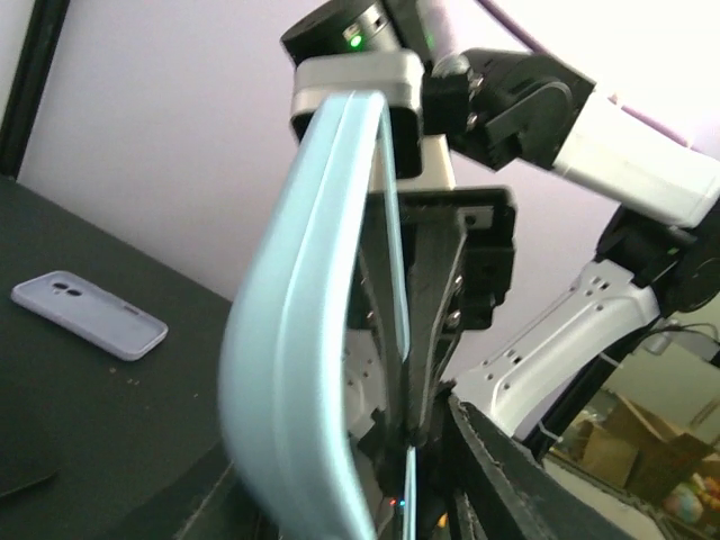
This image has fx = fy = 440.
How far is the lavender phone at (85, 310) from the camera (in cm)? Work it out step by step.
Real size ≈ 16.1 cm
Edge pixels: (29, 280), (154, 347)
Size in pixels = sqrt((154 - 29)^2 + (347 - 280)^2) = 142 px
Depth = focal length * real size / size in pixels = 440 * 16.1 / 142 = 49.9 cm
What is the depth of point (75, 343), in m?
0.454
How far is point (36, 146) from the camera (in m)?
0.738
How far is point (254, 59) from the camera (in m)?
0.667
